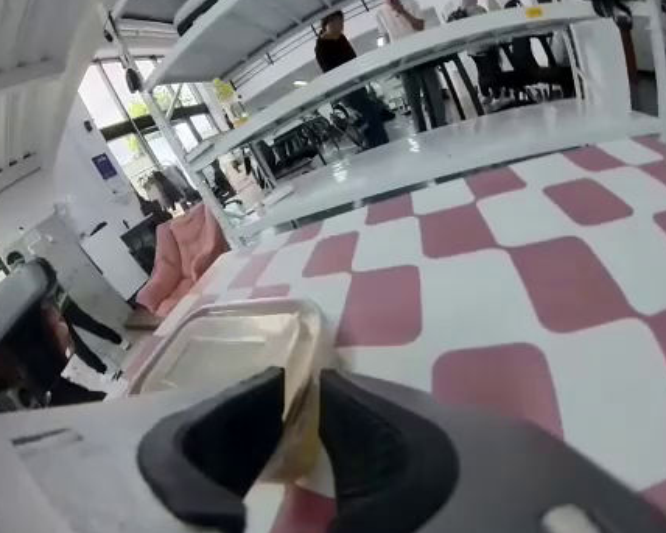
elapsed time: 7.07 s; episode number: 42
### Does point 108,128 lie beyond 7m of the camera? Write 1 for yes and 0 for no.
0

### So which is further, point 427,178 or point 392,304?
point 427,178

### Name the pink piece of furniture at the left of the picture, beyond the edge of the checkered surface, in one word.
Armchair

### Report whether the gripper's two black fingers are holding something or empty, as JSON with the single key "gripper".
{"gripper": "holding something"}

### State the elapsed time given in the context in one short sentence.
The elapsed time is 7.07 s.

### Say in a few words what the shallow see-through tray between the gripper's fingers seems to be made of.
Clear plastic

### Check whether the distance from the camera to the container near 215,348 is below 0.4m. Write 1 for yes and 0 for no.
1

